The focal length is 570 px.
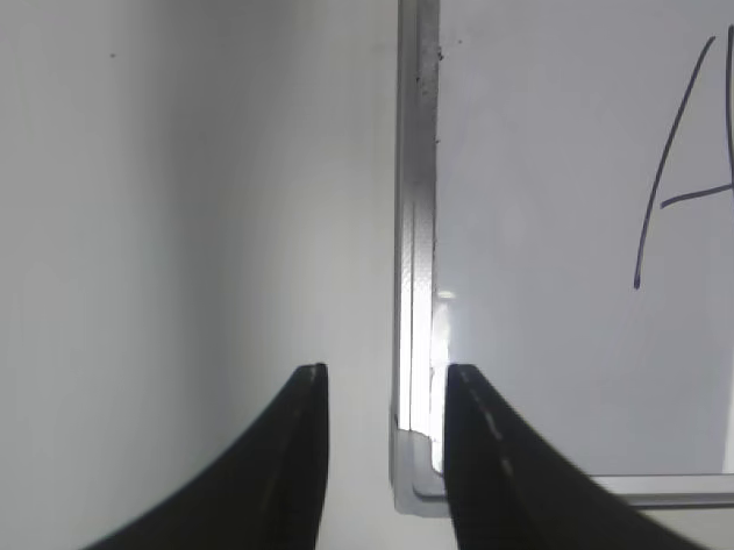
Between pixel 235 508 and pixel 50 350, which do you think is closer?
pixel 235 508

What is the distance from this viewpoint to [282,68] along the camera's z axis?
27.8 cm

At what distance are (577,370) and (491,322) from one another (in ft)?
0.170

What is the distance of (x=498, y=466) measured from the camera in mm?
80

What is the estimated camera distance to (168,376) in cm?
29.7

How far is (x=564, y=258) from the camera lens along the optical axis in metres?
0.292

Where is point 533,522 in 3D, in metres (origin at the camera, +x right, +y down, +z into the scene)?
(0.019, 0.028, 0.066)

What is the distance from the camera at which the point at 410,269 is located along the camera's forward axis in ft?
0.954

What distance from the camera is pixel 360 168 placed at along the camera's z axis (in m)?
0.285

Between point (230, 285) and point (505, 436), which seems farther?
point (230, 285)

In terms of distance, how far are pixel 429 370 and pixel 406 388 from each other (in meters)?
0.015

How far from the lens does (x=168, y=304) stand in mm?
292

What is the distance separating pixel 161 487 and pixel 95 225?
0.459 feet

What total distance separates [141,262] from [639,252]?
251 millimetres

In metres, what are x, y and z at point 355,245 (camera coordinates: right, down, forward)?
(-0.006, -0.015, 0.291)

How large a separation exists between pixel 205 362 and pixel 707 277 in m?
0.261

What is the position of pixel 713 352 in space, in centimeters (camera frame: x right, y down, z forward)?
(18.0, 4.0, 30.1)

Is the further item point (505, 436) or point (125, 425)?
point (125, 425)

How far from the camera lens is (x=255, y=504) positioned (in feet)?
0.235

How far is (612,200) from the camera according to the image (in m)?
0.288

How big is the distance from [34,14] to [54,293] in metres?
0.135
